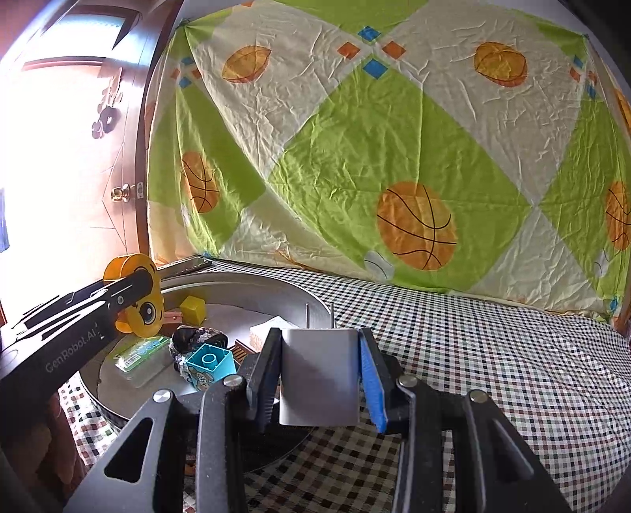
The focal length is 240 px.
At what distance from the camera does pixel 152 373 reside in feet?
0.633

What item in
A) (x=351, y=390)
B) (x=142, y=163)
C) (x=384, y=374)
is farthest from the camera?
(x=142, y=163)

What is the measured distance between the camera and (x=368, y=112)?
0.366 m

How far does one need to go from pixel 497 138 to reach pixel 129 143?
101.0 cm

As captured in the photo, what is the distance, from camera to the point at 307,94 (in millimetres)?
387

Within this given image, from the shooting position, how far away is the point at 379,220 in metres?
0.426

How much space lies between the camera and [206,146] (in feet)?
1.640

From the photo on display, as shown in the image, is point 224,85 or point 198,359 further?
point 224,85

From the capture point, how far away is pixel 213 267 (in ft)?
1.816

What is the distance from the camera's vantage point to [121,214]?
0.649m

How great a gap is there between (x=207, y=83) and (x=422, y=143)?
0.546 metres

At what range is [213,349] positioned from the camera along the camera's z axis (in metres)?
0.203

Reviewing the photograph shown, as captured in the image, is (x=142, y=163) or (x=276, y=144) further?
(x=142, y=163)

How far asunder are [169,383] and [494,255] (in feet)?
1.742

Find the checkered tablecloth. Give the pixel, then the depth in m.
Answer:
(493, 355), 0.254 m

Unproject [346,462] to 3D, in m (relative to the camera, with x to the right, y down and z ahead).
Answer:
(0.022, 0.145, 0.142)

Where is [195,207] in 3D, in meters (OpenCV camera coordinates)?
(-0.313, -0.164, 0.545)

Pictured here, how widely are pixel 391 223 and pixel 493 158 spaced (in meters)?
0.239
